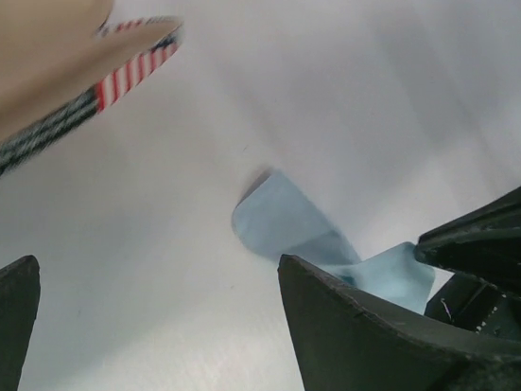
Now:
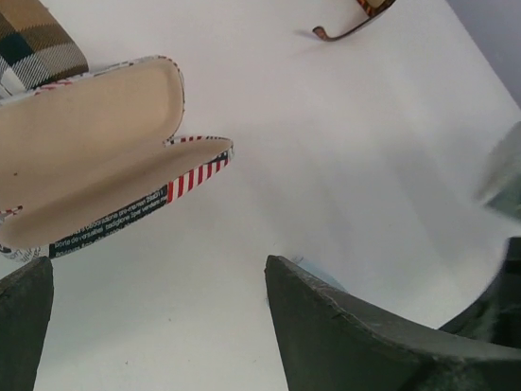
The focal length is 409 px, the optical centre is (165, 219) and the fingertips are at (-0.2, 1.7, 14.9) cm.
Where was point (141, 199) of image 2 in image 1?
[61, 108]
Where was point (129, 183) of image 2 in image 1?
[46, 90]
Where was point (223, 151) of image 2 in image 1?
[170, 33]
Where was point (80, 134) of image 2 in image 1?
out of view
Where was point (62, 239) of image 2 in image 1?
out of view
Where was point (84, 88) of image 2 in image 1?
out of view
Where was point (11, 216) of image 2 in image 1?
out of view
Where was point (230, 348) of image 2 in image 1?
[201, 278]
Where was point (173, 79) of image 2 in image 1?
out of view
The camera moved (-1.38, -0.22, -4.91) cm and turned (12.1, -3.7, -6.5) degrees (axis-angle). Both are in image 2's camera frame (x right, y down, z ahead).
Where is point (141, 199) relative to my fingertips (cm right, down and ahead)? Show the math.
Same point in image 1: (61, 108)
Lens distortion: small
Without the rotation = (61, 108) rotated by (-12.1, 3.7, 6.5) degrees = (100, 189)
Parallax in x = 100 - 141 = -41 px
Pixels from centre = 100 - 165 = -65 px
Depth = (focal length * move right - pixels from centre * move ahead) / parallax = (409 * (-1.38) - (-65) * (-4.91)) / (-41) = (-564.42 - 319.15) / (-41) = -883.57 / (-41) = 21.6 cm
Right of the camera = (x - centre x) * depth / focal length = (141 - 165) * 21.6 / 409 = -1.3 cm
Down from the camera = (y - centre y) * depth / focal length = (199 - 219) * 21.6 / 409 = -1.1 cm
Offset = (right, down, depth) - fingertips = (-1.3, -1.1, 21.6) - (-0.2, 1.7, 14.9) = (-1.1, -2.8, 6.7) cm
Would the fingertips close on that exact spot? no
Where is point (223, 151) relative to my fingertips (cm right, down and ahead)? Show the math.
Same point in image 1: (170, 33)
Lens distortion: small, but there's too little parallax to triangulate reliably
Depth by eye: about 25.1 cm
Right of the camera = (x - centre x) * depth / focal length = (223 - 165) * 25.1 / 409 = 3.6 cm
Down from the camera = (y - centre y) * depth / focal length = (151 - 219) * 25.1 / 409 = -4.2 cm
Offset = (right, down, depth) - fingertips = (3.6, -4.2, 25.1) - (-0.2, 1.7, 14.9) = (3.8, -5.9, 10.2) cm
Would the fingertips close on that exact spot? no
